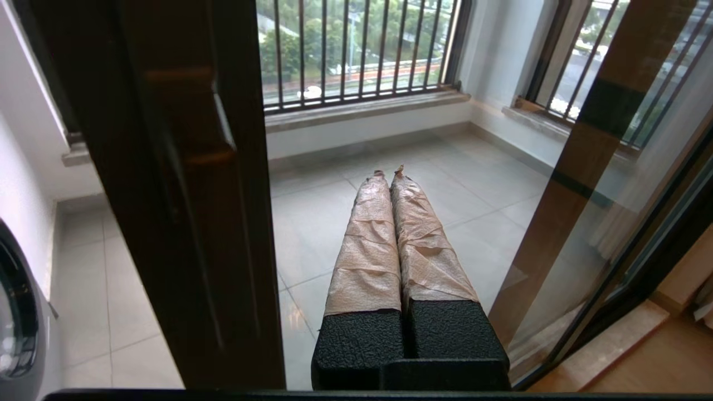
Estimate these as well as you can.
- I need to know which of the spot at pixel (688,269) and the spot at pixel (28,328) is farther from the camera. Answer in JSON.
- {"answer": "spot at pixel (688,269)"}
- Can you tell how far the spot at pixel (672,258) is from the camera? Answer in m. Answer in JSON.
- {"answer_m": 1.37}
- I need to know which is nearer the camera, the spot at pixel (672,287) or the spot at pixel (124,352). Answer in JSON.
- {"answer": "spot at pixel (124,352)"}
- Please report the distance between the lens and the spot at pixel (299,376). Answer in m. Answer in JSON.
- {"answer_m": 1.21}
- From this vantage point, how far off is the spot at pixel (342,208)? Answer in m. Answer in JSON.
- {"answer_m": 1.91}
